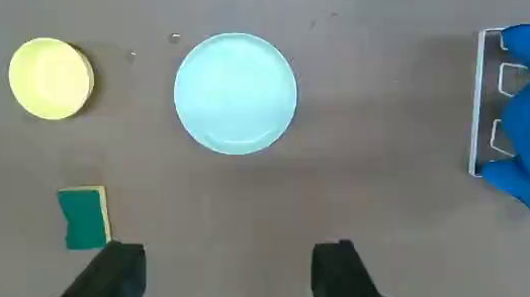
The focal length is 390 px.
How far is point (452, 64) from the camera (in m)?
0.58
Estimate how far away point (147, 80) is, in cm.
60.6
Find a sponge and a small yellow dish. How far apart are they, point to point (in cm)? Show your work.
Sponge: at (83, 203), depth: about 64.7 cm
Small yellow dish: at (49, 74), depth: about 60.1 cm
Offset in the image plane: about 21.2 cm
Depth offset = 64.7 - 60.1 = 4.6 cm
Total distance = sqrt(offset in the image plane^2 + depth offset^2) = sqrt(21.2^2 + 4.6^2) = 21.7 cm
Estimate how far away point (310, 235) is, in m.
0.65
